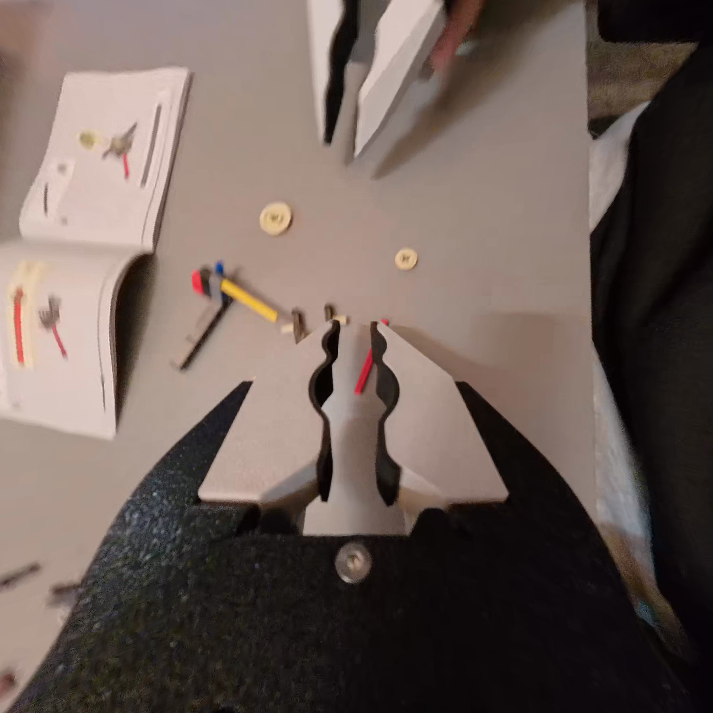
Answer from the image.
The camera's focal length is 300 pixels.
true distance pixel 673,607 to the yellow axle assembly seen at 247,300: 11.8 inches
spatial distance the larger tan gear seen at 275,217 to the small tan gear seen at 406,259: 3.5 inches
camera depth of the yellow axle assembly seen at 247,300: 6.8 inches
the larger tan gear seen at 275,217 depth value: 7.7 inches
